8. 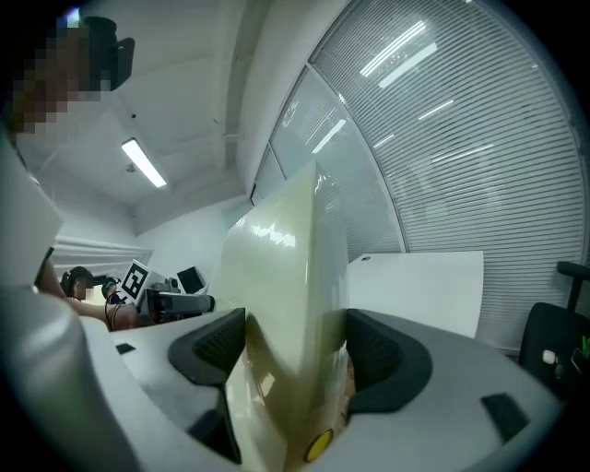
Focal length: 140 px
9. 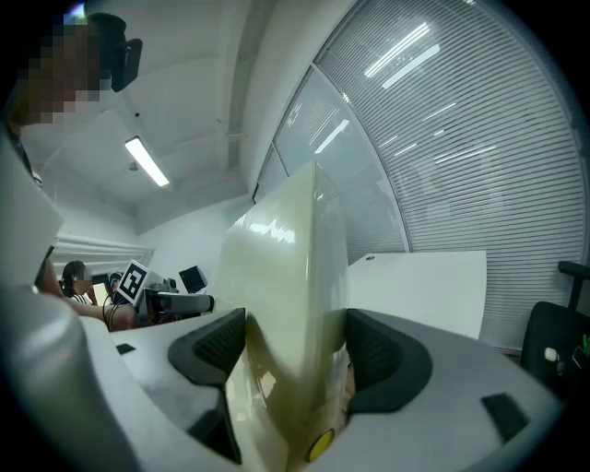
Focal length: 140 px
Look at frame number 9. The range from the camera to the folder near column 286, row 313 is 0.09 m.
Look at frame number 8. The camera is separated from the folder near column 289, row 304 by 0.07 m.
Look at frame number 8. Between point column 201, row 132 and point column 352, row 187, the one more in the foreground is point column 352, row 187.
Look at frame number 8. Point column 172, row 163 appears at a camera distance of 2.11 m.
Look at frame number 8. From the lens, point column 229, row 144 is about 2.59 m away.
